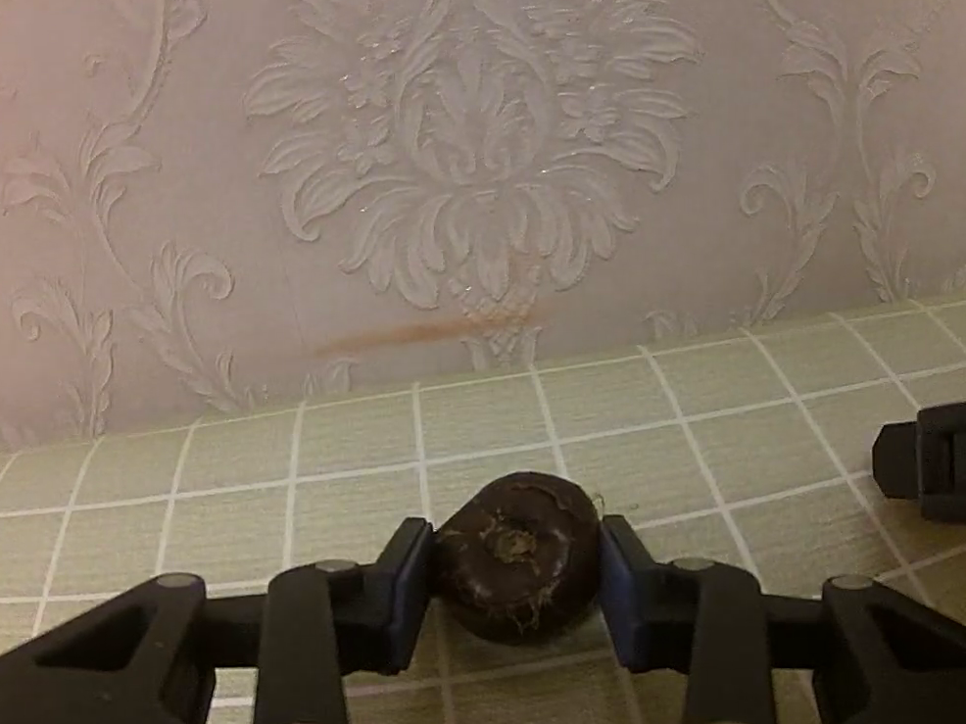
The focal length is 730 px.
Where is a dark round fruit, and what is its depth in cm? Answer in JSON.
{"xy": [518, 557], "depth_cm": 13.8}
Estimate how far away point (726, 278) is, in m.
0.259
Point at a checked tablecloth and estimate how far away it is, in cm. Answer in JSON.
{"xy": [731, 404], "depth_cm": 21.5}
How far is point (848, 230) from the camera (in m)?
0.257
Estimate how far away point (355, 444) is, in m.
0.213
